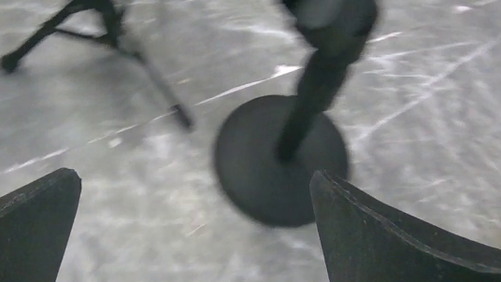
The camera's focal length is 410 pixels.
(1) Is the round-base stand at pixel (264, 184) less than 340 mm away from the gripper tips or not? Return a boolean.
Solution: true
